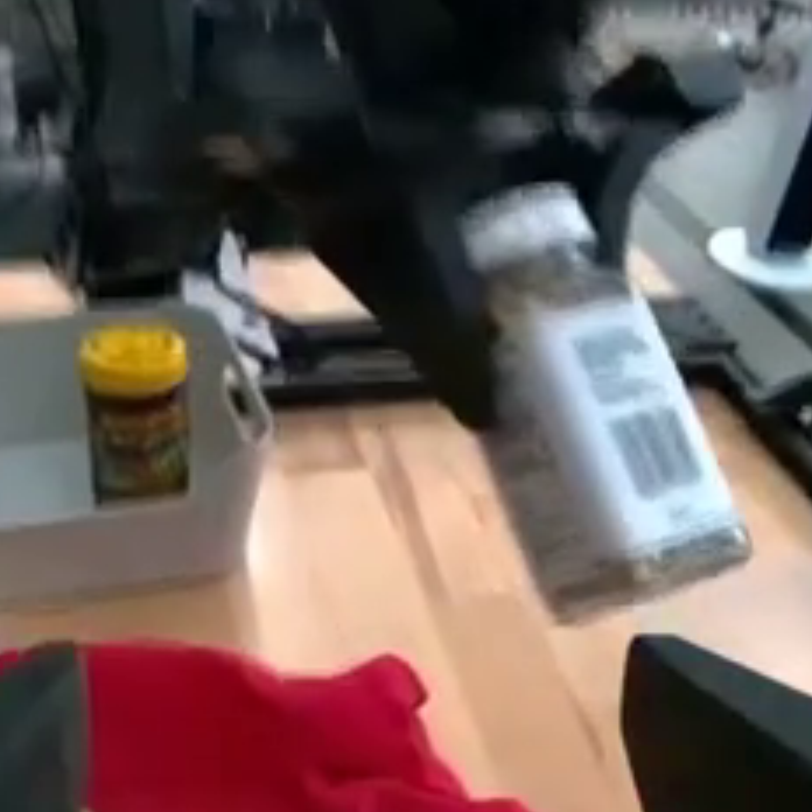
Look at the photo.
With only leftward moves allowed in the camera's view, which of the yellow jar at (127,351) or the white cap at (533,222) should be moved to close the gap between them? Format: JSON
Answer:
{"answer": "the white cap"}
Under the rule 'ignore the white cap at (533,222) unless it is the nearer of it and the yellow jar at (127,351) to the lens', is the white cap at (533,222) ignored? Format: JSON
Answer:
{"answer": "no"}
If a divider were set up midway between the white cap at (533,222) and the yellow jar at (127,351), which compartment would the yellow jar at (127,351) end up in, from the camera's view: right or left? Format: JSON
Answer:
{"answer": "left"}
